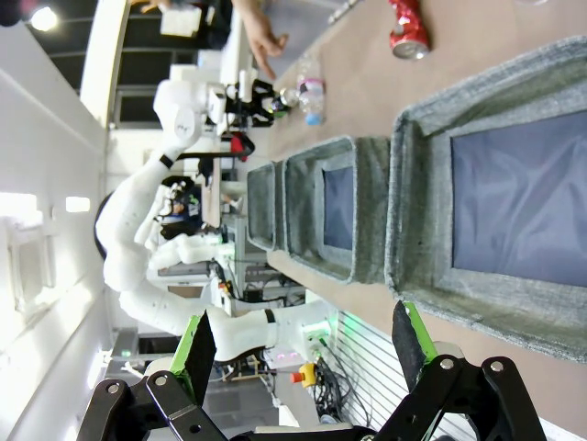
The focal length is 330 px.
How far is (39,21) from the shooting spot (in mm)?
2705

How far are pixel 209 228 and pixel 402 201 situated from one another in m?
2.652

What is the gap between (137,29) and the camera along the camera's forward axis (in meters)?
5.061

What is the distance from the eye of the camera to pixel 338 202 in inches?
25.67

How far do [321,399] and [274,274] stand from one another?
163.7cm

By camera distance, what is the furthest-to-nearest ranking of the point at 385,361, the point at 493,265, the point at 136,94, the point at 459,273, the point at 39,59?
the point at 136,94 > the point at 39,59 > the point at 385,361 > the point at 459,273 > the point at 493,265

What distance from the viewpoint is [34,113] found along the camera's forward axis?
2.329 meters

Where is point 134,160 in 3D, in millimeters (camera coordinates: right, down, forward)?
(-2693, -1172, 5208)

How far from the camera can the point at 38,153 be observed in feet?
8.236

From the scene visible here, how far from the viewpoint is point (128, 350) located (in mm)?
4241

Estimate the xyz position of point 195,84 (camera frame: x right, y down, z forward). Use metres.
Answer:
(-0.248, -0.372, 0.783)

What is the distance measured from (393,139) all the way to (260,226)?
0.719 metres

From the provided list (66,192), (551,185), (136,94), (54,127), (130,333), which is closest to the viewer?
(551,185)

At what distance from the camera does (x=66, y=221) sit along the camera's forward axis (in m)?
3.256

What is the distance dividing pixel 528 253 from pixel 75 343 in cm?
407.3

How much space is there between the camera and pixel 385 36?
47.4 cm

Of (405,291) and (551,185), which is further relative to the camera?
(405,291)

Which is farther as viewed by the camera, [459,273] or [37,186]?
[37,186]

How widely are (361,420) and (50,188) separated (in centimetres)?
349.6

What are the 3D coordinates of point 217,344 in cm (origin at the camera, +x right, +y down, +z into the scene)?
(-20.2, 31.1, 85.7)

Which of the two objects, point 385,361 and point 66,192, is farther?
point 66,192

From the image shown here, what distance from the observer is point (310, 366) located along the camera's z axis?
3.524 feet

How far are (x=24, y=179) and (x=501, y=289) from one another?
3.248 m
